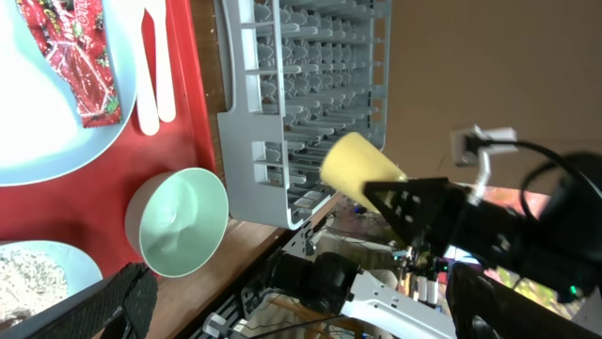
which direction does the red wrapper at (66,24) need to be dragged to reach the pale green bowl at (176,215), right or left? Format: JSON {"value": "right"}
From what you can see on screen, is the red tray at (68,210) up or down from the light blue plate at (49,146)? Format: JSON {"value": "down"}
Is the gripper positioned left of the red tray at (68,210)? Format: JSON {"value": false}
